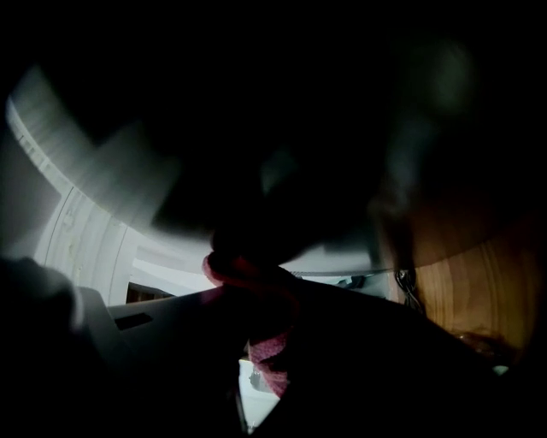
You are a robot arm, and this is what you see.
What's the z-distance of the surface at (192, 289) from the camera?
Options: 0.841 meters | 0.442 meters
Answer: 0.841 meters
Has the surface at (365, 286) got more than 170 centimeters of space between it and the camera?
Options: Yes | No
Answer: No
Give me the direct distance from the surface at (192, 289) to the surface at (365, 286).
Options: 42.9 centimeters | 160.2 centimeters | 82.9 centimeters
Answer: 160.2 centimeters
